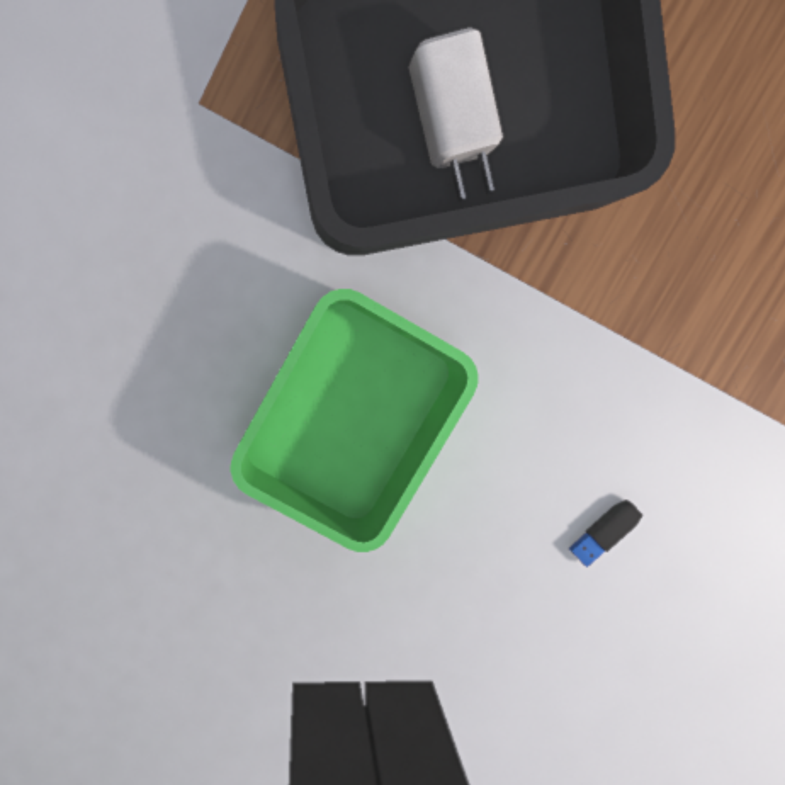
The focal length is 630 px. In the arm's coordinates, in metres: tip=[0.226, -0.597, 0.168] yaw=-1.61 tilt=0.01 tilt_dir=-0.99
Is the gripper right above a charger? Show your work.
Charger: pixel (456, 102)
Where the gripper would land: (324, 487)
Gap right in the picture ≈ 0.055 m
Gap up in the picture ≈ 0.168 m
Picture right, in the arm's axes = (cos(yaw), sin(yaw)) = (cos(-1.61), sin(-1.61)) = (-0.039, -0.999)
Picture up, in the arm's axes = (-sin(yaw), cos(yaw)) = (0.999, -0.039)
Move = gap right × picture right + gap up × picture up = 0.055 × (-0.039, -0.999) + 0.168 × (0.999, -0.039) = (0.166, -0.061) m
Goal = tip + move = (0.226, -0.597) + (0.166, -0.061) = (0.392, -0.658) m
Length of the move = √(0.166² + (-0.061)²) = 0.177 m
Lined up (within 0.02 m)? 0.177 ≥ 0.02, so no
